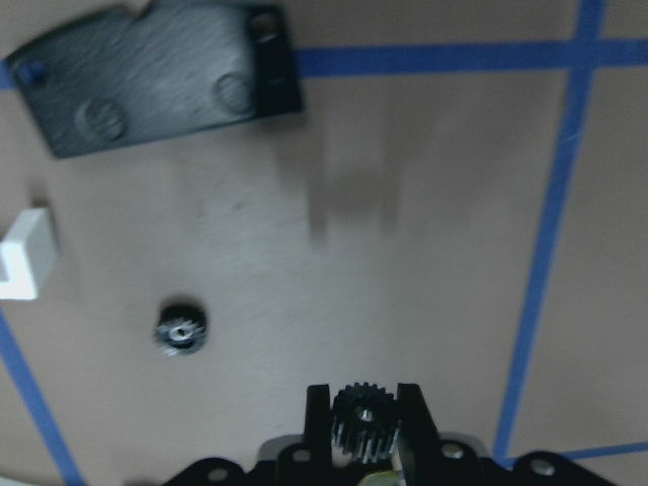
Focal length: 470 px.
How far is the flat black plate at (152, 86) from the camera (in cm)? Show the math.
Physical span ≈ 8.7 cm
Edges: (21, 96), (289, 42)
Apparent span = √((289 - 21)² + (96 - 42)²) = 273 px
Distance = focal length × physical span / apparent span = 470 × 8.7 / 273 = 15.0 cm
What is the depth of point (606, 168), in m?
0.196
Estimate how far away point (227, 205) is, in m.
0.185
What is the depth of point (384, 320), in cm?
22.3
